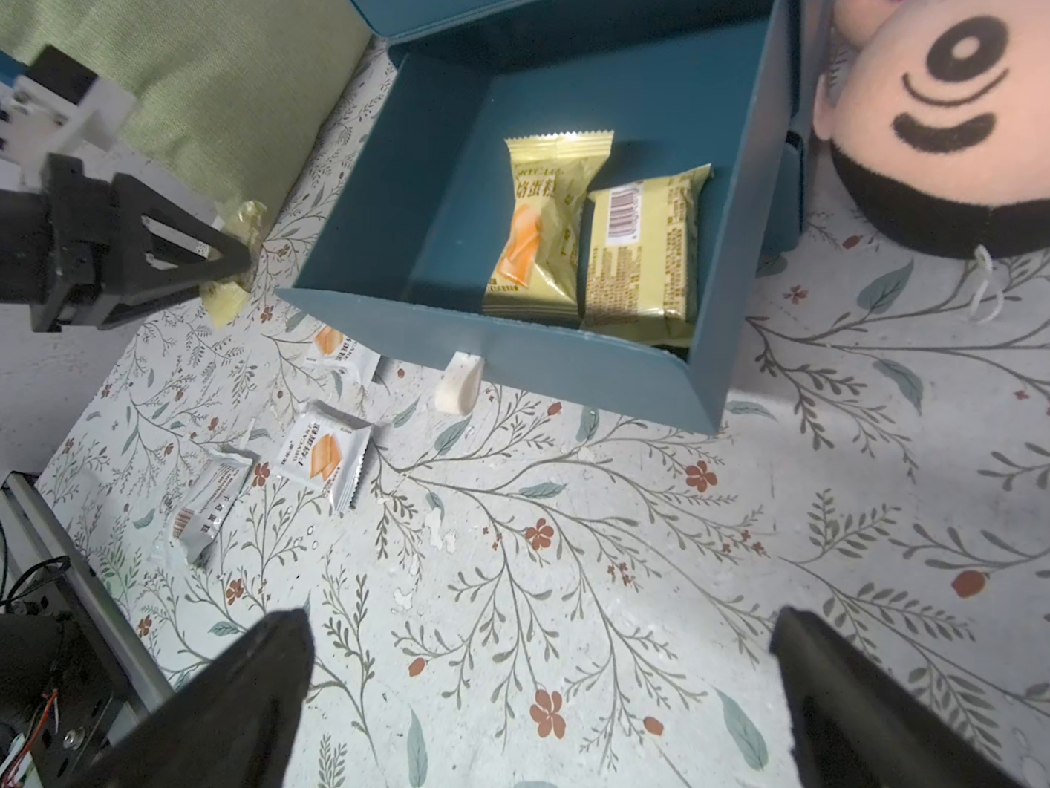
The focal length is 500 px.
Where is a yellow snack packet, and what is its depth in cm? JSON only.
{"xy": [643, 214], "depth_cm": 21.2}
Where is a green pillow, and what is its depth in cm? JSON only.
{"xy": [207, 12], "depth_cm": 46.9}
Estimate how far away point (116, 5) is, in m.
0.43
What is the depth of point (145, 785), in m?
0.06
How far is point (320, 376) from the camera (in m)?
0.41
